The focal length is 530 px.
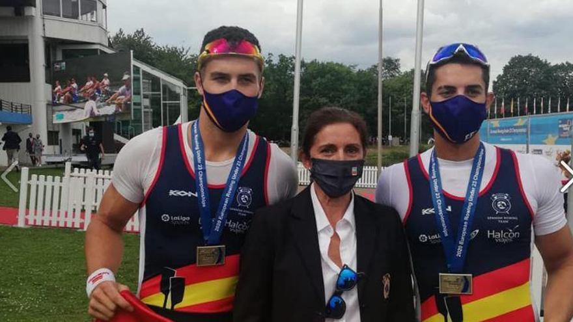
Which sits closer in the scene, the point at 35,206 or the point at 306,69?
the point at 35,206

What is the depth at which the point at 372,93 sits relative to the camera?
7119 centimetres

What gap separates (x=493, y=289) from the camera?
254 cm

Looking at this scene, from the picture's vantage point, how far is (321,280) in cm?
237

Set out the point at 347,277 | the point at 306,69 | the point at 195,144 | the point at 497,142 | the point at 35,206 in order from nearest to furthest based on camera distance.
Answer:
1. the point at 347,277
2. the point at 195,144
3. the point at 35,206
4. the point at 497,142
5. the point at 306,69

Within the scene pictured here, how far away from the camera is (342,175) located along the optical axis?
252 cm

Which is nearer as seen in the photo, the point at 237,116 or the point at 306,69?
the point at 237,116

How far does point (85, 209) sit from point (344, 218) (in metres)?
10.6

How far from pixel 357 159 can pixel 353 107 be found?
218 ft

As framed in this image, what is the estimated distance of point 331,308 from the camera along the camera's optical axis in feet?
7.66

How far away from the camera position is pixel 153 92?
37312 mm

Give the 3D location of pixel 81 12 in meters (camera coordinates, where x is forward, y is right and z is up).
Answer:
(35.16, -13.59, 9.86)

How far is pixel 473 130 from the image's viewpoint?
8.69 ft

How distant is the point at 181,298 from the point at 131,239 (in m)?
8.40

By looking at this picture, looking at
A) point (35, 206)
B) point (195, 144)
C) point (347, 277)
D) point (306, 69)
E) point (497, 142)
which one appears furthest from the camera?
point (306, 69)

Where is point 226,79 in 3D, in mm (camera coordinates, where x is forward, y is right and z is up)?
(2713, -304, 419)

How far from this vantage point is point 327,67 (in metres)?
73.6

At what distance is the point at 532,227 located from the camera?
265 centimetres

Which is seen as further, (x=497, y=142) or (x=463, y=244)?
(x=497, y=142)

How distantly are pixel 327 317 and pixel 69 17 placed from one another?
1434 inches

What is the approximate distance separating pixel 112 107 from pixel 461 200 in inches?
1323

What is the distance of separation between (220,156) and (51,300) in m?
4.84

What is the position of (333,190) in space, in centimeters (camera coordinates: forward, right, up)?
(254, 23, -14)
